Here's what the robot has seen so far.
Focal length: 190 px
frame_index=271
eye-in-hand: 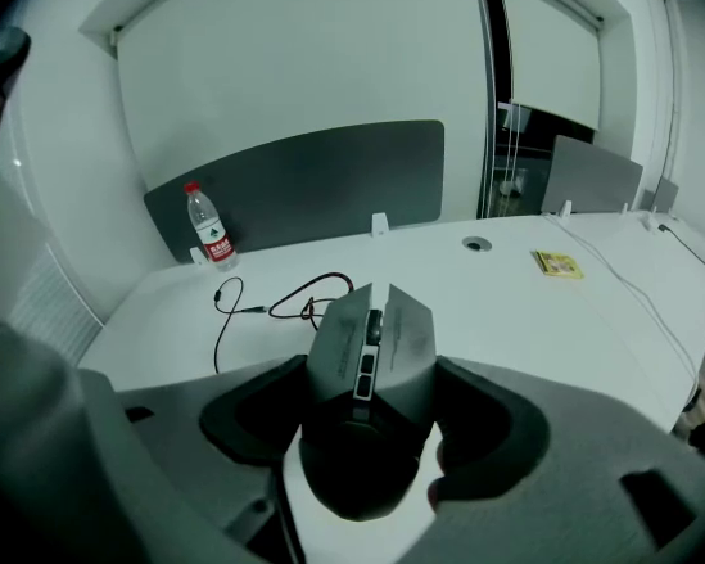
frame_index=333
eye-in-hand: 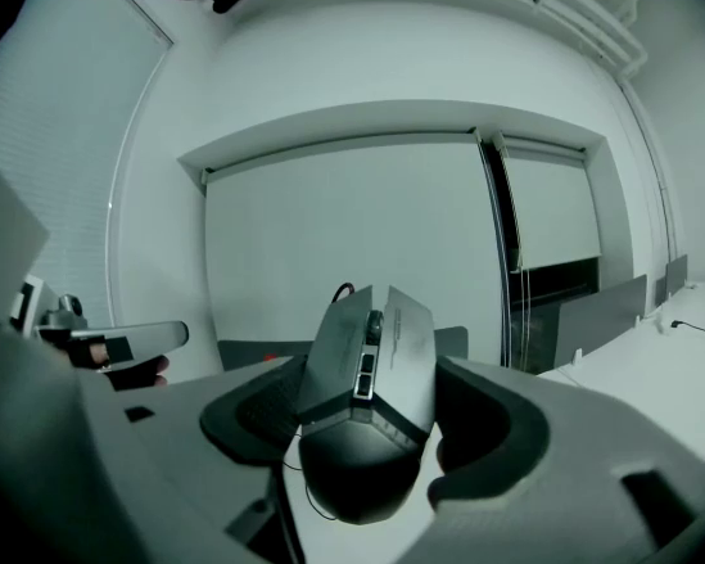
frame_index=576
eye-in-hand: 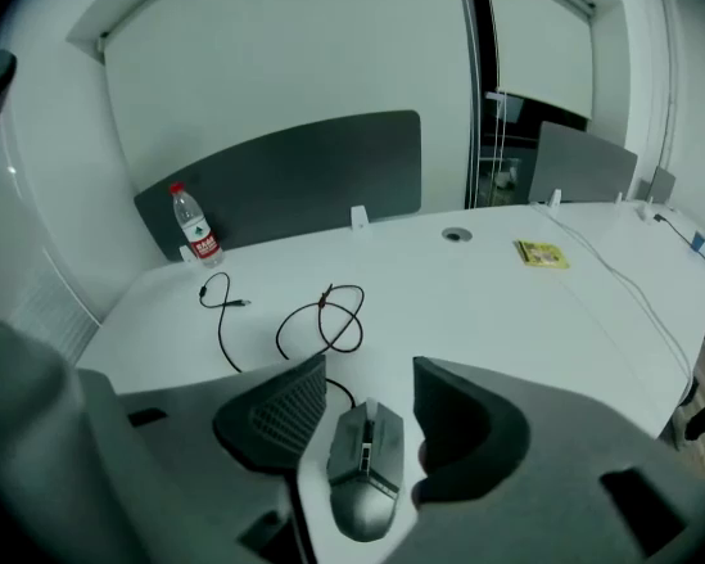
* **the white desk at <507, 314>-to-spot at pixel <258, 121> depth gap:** 18.5 cm
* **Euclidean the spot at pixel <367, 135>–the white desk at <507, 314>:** 40.0 cm
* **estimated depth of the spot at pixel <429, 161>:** 50.8 cm
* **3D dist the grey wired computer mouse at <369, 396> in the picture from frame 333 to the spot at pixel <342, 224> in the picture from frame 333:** 64.5 cm
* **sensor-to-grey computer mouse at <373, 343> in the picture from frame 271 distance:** 10.3 cm
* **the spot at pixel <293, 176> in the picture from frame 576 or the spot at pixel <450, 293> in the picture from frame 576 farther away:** the spot at pixel <293, 176> in the picture from frame 576
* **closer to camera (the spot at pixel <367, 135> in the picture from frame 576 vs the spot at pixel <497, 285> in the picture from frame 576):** the spot at pixel <497, 285> in the picture from frame 576
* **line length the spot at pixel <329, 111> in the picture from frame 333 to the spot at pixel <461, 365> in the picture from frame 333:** 76.8 cm
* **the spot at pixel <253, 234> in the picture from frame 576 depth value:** 47.2 cm
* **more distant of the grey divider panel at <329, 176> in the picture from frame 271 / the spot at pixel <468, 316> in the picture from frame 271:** the grey divider panel at <329, 176> in the picture from frame 271
